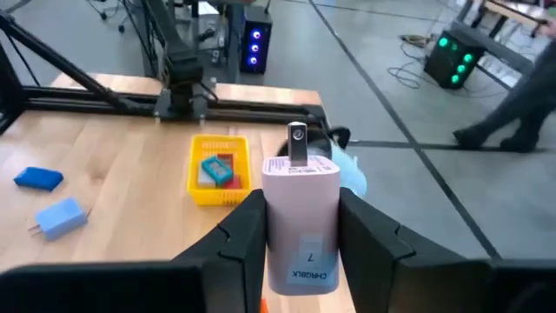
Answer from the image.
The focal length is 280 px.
the surface at (123, 229)-the surface at (402, 213) closer to camera	The surface at (123, 229)
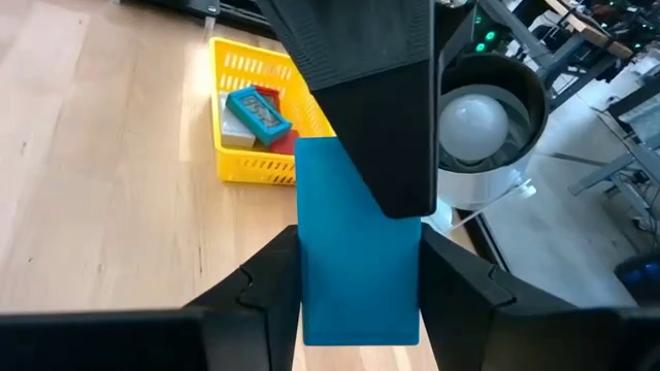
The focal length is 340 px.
the surface at (128, 140)-the surface at (467, 316) closer to camera	The surface at (467, 316)
